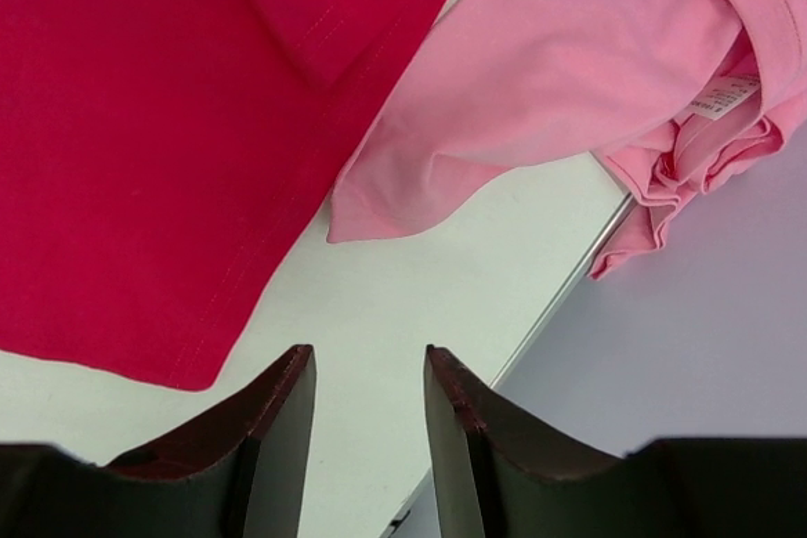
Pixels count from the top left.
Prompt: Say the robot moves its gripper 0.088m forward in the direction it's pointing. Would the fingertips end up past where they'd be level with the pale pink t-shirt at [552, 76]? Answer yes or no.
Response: no

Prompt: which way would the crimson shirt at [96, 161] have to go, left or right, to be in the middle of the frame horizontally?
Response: right

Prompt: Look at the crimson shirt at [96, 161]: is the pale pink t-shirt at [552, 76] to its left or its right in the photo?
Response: right

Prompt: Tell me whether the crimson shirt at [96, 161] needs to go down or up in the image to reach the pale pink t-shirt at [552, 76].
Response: up

